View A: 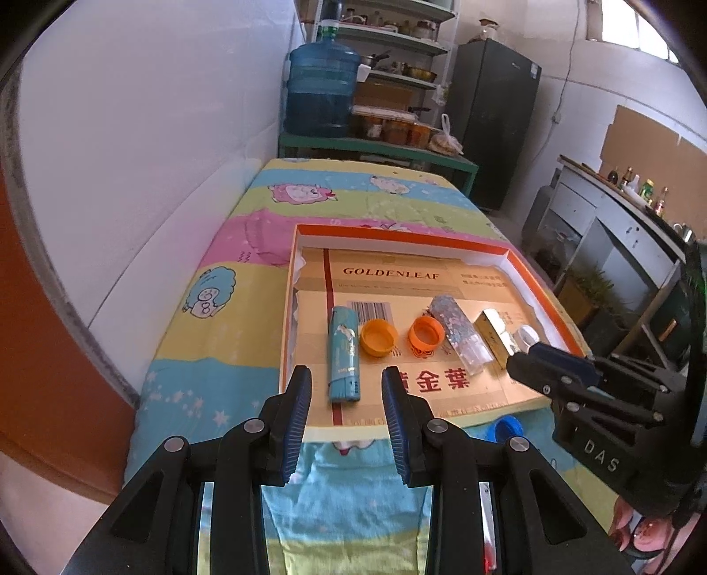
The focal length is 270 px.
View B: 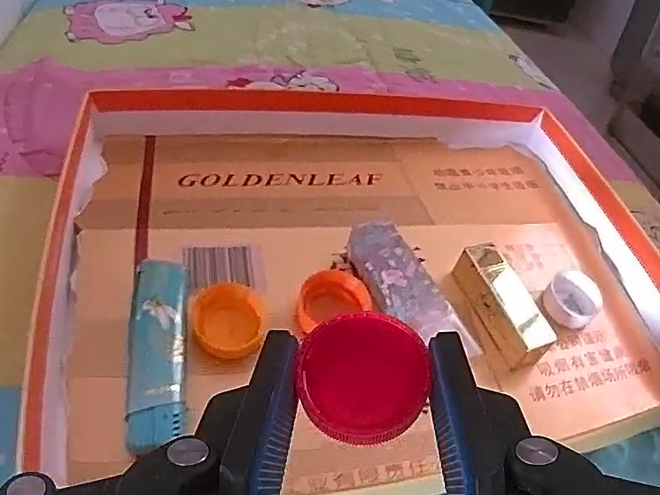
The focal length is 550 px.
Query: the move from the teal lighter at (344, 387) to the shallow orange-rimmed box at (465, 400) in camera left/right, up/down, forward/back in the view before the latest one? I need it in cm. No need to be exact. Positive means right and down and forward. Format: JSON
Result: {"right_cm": 10, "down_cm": 2, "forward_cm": 2}
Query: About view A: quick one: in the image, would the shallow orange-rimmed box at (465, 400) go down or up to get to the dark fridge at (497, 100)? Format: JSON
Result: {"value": "up"}
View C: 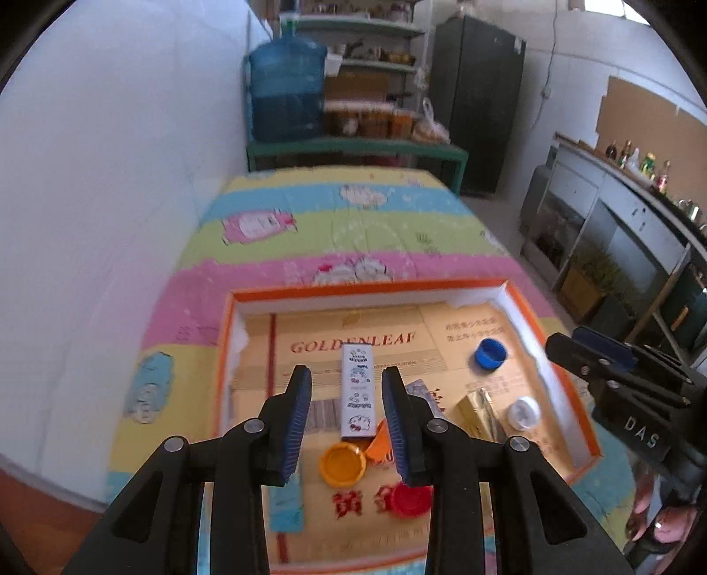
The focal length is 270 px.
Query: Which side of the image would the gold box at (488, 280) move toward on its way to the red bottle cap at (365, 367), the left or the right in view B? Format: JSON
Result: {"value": "left"}
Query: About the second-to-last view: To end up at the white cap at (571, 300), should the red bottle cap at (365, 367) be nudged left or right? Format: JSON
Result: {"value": "right"}
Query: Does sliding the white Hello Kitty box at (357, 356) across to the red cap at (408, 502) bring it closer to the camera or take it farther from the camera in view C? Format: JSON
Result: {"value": "closer"}
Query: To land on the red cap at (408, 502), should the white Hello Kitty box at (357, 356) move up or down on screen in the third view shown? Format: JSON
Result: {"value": "down"}
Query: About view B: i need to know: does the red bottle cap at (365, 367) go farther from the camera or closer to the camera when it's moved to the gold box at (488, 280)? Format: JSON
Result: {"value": "farther"}
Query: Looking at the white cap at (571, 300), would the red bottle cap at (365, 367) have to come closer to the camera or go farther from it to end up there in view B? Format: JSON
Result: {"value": "farther"}
